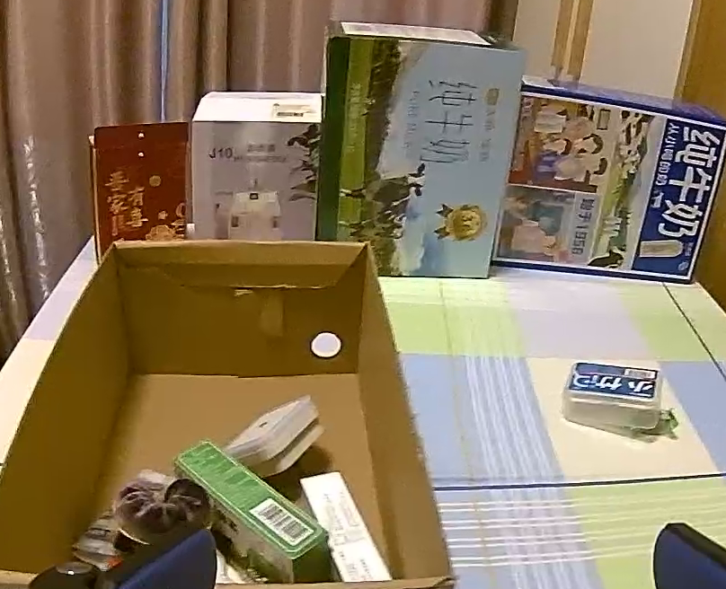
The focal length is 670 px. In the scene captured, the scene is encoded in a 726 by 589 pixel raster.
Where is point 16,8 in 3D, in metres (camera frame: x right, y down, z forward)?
(-0.850, -0.707, 1.368)

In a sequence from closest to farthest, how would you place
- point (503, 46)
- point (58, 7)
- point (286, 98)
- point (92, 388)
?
point (92, 388)
point (503, 46)
point (286, 98)
point (58, 7)

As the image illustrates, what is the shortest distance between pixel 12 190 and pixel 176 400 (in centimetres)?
135.3

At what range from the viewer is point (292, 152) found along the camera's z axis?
27.11 inches

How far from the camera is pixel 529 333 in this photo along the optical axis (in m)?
0.684

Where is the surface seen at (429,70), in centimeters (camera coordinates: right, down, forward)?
(6.2, -22.8, 65.3)

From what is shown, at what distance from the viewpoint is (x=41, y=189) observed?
1.595 m

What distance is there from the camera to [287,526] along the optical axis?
366mm

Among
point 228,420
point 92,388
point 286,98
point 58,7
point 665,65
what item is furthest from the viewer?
point 58,7

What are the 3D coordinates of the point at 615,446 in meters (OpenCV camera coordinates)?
(0.215, 0.128, 0.533)

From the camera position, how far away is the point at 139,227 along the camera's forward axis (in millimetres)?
716

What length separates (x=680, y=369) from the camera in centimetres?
64.0

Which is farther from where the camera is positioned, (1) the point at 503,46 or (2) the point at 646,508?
(1) the point at 503,46

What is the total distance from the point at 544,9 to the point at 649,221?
0.730m

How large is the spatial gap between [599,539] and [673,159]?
0.501m

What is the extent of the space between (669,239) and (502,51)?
0.334 meters

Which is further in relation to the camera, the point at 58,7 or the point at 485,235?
the point at 58,7

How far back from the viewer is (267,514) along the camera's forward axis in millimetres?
375

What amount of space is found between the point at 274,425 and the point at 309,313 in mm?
132

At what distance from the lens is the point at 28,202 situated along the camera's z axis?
5.268 ft

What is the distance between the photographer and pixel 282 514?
37.6 cm

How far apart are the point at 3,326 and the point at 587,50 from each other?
5.282ft

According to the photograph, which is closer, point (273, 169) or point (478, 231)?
point (273, 169)
